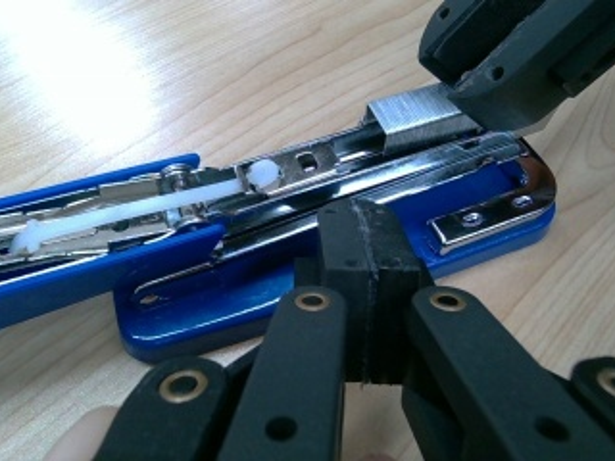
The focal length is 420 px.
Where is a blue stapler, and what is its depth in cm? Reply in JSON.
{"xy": [177, 235], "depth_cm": 9.2}
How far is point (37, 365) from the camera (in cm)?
10.3
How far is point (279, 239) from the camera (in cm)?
10.4
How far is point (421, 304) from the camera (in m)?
0.063
